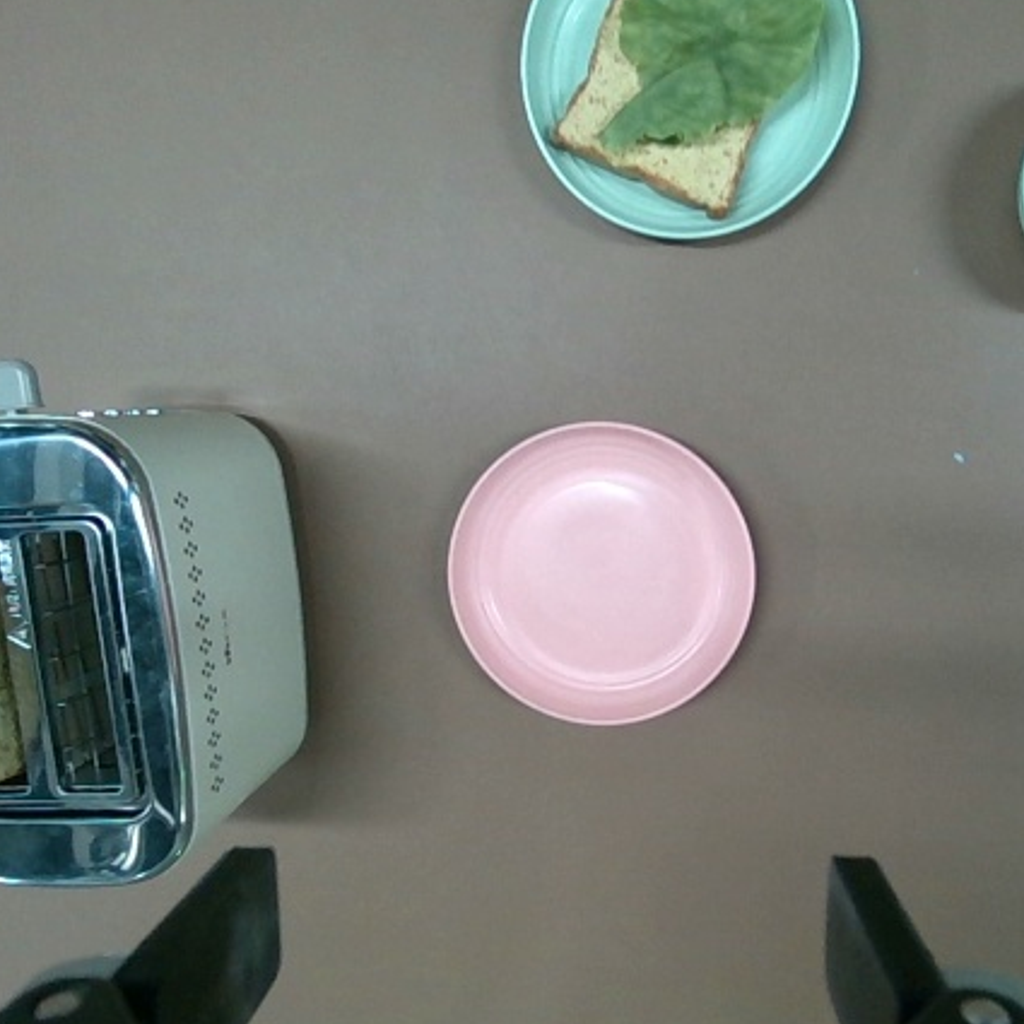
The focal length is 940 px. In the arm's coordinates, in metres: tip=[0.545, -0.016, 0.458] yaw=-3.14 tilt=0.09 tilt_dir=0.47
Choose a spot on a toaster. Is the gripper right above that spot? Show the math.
Toaster: at (131, 531)
Spot straight below the gripper: (655, 558)
Offset right in the image ≈ -0.252 m
Offset up in the image ≈ 0.038 m
Image right, in the arm's axes = (cos(yaw), sin(yaw)) = (cos(-3.14), sin(-3.14)) = (-1.000, -0.002)
Image up, in the arm's axes = (-sin(yaw), cos(yaw)) = (0.002, -1.000)
Move = offset right · image right + offset up · image up = -0.252 · (-1.000, -0.002) + 0.038 · (0.002, -1.000) = (0.252, -0.037) m
Target = tip + move = (0.545, -0.016) + (0.252, -0.037) = (0.797, -0.053) m
Distance to move = √(0.252² + (-0.037)²) = 0.255 m
Lined up (within 0.02 m)? 0.255 ≥ 0.02, so no
